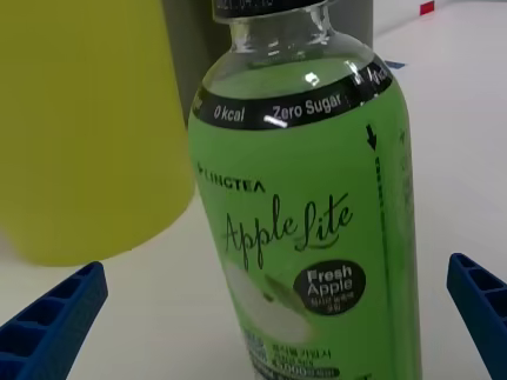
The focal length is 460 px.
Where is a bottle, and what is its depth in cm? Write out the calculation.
Pixel: (308, 267)
Edges: (207, 219), (413, 201)
Apparent span = √((413 − 207)² + (219 − 201)²) = 207 px
Physical span ≈ 5.7 cm
Distance = focal length × physical span ÷ apparent span = 460 × 5.7 ÷ 207 = 12.7 cm
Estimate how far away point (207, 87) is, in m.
0.12
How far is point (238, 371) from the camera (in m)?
0.24
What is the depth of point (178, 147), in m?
0.37
